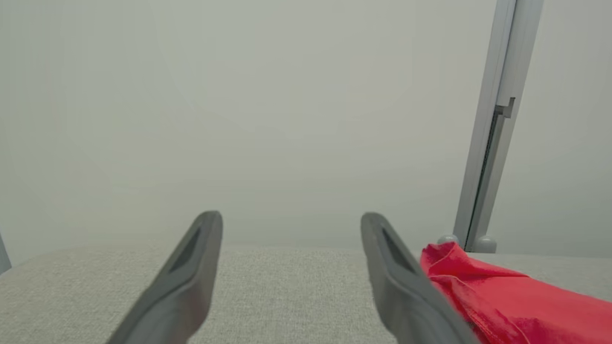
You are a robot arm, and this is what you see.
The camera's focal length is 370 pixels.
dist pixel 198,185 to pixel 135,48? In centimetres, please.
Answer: Estimated: 26.3 centimetres.
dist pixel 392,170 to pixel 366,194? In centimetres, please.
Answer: Estimated: 6.6 centimetres.
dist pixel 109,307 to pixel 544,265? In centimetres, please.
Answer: Estimated: 43.8 centimetres.
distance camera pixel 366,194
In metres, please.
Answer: It's roughly 0.694 metres from the lens.
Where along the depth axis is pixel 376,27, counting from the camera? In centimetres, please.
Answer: 59.7 centimetres.
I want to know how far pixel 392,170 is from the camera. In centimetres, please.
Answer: 67.5 centimetres.
